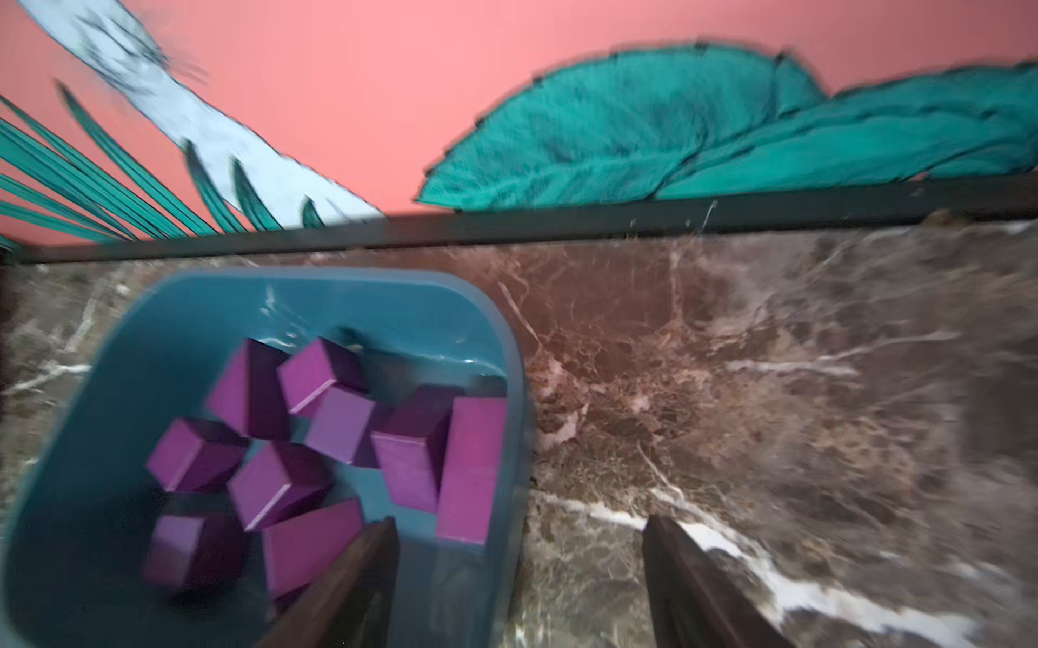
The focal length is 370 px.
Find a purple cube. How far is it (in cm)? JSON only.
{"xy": [283, 482], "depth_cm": 17.7}
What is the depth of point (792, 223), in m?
0.194
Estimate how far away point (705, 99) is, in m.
0.175
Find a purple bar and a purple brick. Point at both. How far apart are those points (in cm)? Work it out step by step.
Purple bar: pixel (326, 365), depth ≈ 19.4 cm
Purple brick: pixel (246, 401), depth ≈ 20.3 cm
Offset in the image plane ≈ 5.3 cm
Depth offset = 20.3 − 19.4 = 0.9 cm
Distance = √(offset in the image plane² + depth offset²) = √(5.3² + 0.9²) = 5.4 cm
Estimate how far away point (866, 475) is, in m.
0.138
